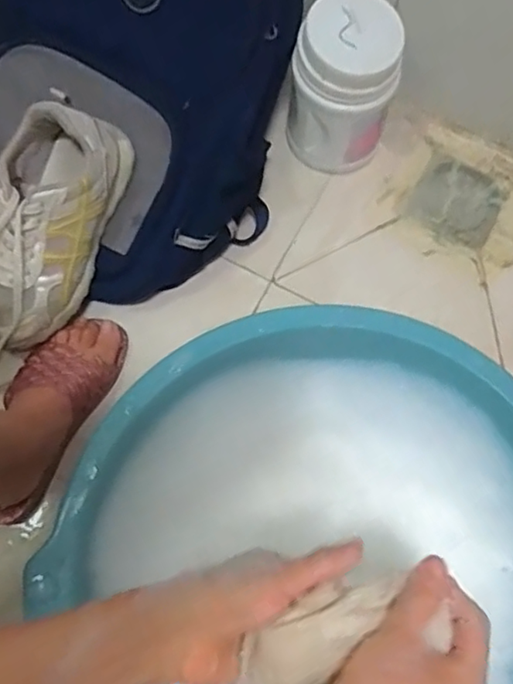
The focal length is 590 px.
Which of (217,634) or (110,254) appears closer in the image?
(217,634)

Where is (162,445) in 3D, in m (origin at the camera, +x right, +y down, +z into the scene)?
(-0.078, 0.087, 0.490)

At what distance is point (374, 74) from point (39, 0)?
0.364m

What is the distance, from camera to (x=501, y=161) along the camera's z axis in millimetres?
738

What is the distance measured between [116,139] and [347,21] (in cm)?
25.6

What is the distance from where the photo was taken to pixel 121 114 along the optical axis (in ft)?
2.192

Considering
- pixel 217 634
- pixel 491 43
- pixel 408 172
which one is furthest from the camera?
pixel 408 172

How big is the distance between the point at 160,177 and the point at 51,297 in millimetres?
173

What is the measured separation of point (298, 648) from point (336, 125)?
0.510 meters

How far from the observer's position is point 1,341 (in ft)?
1.961

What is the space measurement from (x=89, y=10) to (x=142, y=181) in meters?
0.189

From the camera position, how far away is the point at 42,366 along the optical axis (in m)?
0.616

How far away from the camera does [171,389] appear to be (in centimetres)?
44.9

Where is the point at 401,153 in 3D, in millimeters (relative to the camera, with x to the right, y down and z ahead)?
(178, -229, 741)

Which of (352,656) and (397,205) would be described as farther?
(397,205)

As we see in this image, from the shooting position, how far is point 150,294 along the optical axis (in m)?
0.669

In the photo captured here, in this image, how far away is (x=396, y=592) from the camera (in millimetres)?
336

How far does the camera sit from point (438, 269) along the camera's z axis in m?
0.699

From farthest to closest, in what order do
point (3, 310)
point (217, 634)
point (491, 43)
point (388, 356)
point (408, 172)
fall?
point (408, 172)
point (491, 43)
point (3, 310)
point (388, 356)
point (217, 634)

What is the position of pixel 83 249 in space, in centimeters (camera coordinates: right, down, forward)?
(-17.0, -9.0, 60.4)

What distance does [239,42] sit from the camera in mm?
645

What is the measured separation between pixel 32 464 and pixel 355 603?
34.5 cm

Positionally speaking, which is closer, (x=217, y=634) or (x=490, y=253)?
(x=217, y=634)
